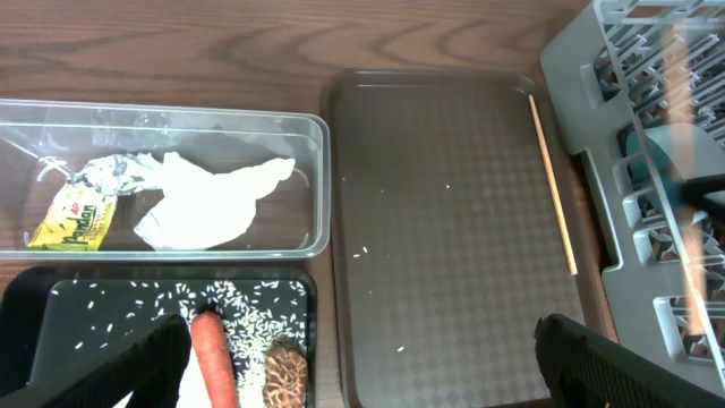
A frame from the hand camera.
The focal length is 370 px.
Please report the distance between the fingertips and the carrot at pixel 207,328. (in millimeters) 296
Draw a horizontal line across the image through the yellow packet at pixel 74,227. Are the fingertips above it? nope
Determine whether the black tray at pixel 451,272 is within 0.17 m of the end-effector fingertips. nope
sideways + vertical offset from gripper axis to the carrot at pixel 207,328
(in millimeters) 146 left and 180 down
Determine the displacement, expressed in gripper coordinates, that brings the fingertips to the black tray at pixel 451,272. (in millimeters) 97 right, 180 down and 269 forward
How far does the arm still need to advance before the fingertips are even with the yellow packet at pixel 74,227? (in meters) 0.213
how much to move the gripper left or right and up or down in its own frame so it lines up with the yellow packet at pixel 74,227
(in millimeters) 262 left and 91 down
